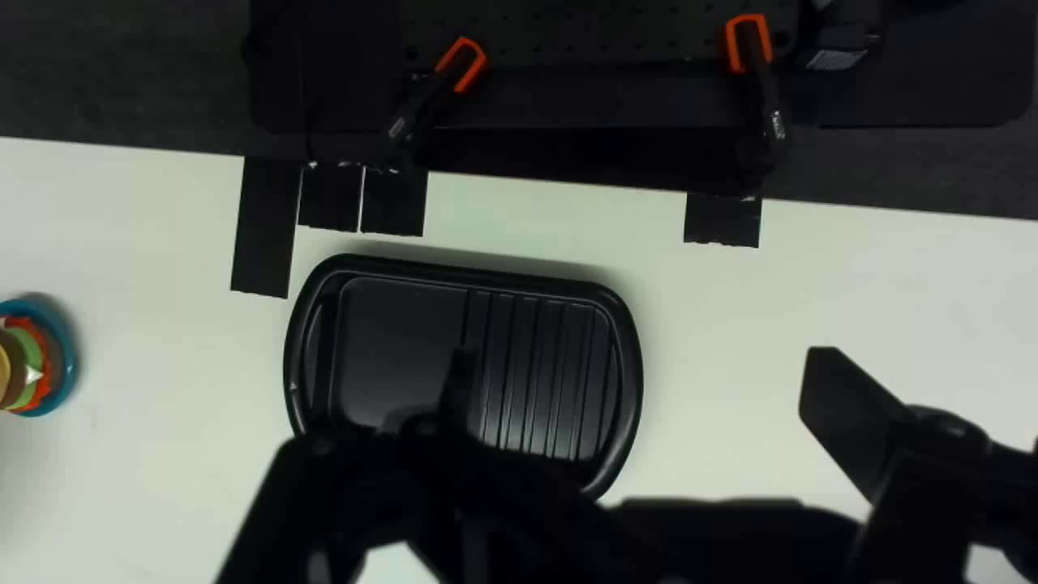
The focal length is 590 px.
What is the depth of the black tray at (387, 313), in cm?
42.9
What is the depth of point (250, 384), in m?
0.474
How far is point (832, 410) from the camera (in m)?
0.143
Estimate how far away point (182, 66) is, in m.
1.370
